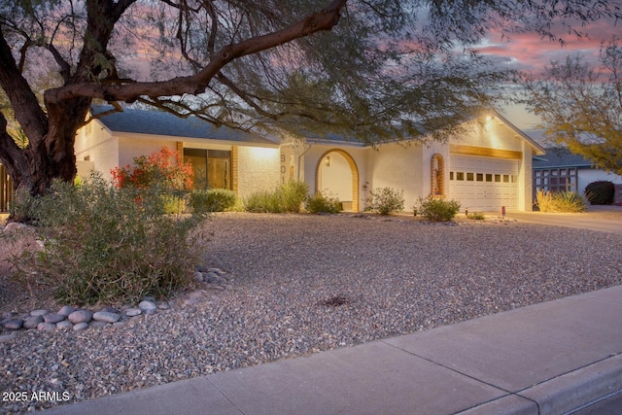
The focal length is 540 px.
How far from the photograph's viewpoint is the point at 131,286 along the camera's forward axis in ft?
20.0

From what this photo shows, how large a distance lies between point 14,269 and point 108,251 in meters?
2.22

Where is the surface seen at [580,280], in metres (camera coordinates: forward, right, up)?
(8.38, 4.15, -1.12)

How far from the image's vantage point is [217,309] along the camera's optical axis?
5.96 m

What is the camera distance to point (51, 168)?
36.3ft

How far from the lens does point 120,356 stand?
15.2 feet

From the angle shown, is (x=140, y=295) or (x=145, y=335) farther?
(x=140, y=295)

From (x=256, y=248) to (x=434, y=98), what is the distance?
430cm

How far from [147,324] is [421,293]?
342 centimetres

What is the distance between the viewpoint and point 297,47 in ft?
36.5

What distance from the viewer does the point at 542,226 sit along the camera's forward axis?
50.2 ft

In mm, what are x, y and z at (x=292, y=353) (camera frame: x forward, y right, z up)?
(4898, -170, -1311)

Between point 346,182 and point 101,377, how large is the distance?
23.6 meters

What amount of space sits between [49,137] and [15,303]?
581 cm

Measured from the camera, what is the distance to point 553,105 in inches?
879

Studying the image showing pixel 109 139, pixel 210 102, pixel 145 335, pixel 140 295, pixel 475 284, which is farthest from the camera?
pixel 109 139

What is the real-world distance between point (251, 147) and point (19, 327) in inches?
621

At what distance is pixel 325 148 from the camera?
71.7 ft

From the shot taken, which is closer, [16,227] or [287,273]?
[16,227]

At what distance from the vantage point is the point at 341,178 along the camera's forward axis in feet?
90.5

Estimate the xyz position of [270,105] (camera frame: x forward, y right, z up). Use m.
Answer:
(12.82, -0.95, 2.40)

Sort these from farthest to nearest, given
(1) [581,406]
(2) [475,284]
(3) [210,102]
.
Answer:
(3) [210,102] > (2) [475,284] > (1) [581,406]

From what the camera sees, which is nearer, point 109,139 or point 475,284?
point 475,284
